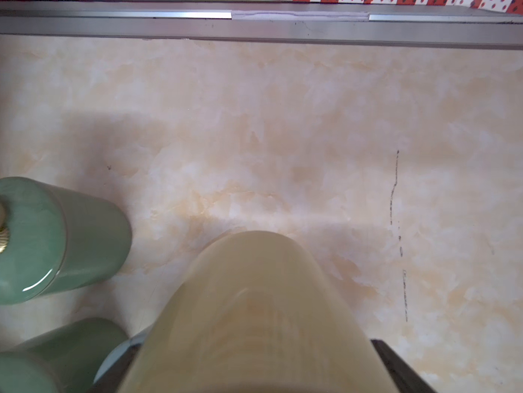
I need to know whether the green canister @ 41,238 is less than 6.4 centimetres from the hand's fingertips. Answer in JSON.
Answer:
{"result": false}
